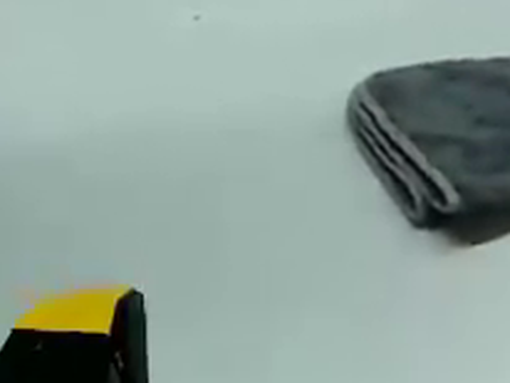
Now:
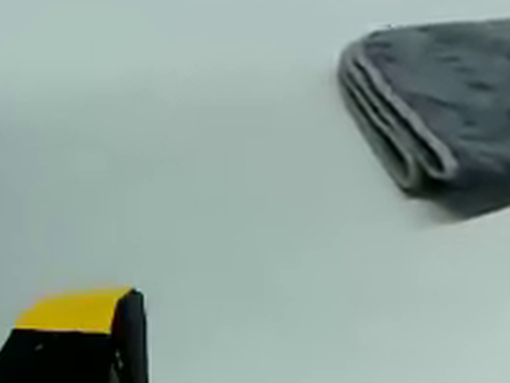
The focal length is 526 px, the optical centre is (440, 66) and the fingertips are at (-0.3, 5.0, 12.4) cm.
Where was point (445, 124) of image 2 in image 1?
[448, 159]
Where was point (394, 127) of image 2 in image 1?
[400, 164]
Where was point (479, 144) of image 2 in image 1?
[481, 177]
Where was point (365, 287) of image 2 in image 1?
[374, 312]
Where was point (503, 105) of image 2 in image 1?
[505, 138]
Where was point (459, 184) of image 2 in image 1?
[462, 215]
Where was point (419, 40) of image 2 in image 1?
[423, 79]
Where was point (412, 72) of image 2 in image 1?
[416, 111]
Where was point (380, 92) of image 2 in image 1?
[385, 131]
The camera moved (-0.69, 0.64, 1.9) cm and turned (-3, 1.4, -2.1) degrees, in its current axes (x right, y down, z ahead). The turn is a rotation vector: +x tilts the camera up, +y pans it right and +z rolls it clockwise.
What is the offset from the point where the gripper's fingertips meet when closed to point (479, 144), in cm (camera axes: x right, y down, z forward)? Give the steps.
Match in image 1: (481, 177)
Lens distortion: small
With the camera's turn undone = (481, 177) rotated by (3, -1.4, 2.1) degrees = (464, 150)
Disparity in x = 464 - 479 = -15 px
Pixels from centre = 464 - 440 = 24 px
Depth = (focal length * move right - pixels from centre * move ahead) / disparity = (526 * (-0.69) - 24 * 1.9) / (-15) = (-362.94 - 45.6) / (-15) = -408.54 / (-15) = 27.2 cm
Right of the camera = (x - centre x) * depth / focal length = (479 - 440) * 27.2 / 526 = 2.0 cm
Down from the camera = (y - centre y) * depth / focal length = (144 - 66) * 27.2 / 526 = 4.0 cm
From the fingertips = (right, down, depth) - fingertips = (2.0, 4.0, 27.2) - (-0.3, 5.0, 12.4) = (2.3, -1.0, 14.8) cm
Between the fingers? no
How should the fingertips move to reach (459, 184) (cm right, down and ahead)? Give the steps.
Match in image 1: (462, 215)
Lens distortion: small
With the camera's turn undone = (462, 215) rotated by (3, -1.4, 2.1) degrees = (444, 186)
Disparity in x = 444 - 459 = -15 px
Pixels from centre = 444 - 440 = 4 px
Depth = (focal length * move right - pixels from centre * move ahead) / disparity = (526 * (-0.69) - 4 * 1.9) / (-15) = (-362.94 - 7.6) / (-15) = -370.54 / (-15) = 24.7 cm
Right of the camera = (x - centre x) * depth / focal length = (459 - 440) * 24.7 / 526 = 0.9 cm
Down from the camera = (y - centre y) * depth / focal length = (184 - 66) * 24.7 / 526 = 5.5 cm
From the fingertips = (right, down, depth) - fingertips = (0.9, 5.5, 24.7) - (-0.3, 5.0, 12.4) = (1.2, 0.5, 12.3) cm
Between the fingers? no
